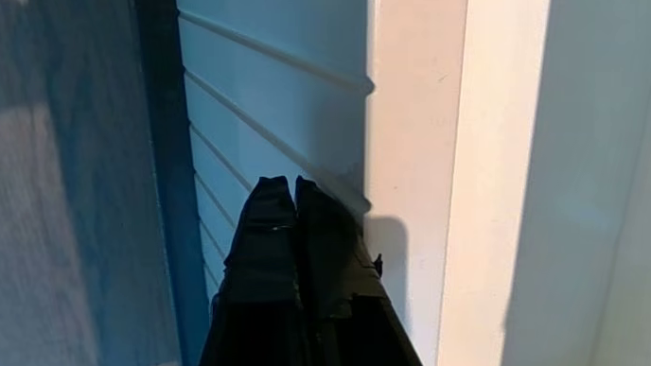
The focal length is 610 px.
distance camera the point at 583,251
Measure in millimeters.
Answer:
315
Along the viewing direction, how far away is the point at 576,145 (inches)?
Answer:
11.5
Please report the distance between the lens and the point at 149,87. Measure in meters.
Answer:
0.499
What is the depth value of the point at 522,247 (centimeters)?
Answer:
29.8
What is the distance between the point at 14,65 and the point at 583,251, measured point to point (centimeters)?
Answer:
40.6
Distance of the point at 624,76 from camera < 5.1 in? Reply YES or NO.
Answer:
NO
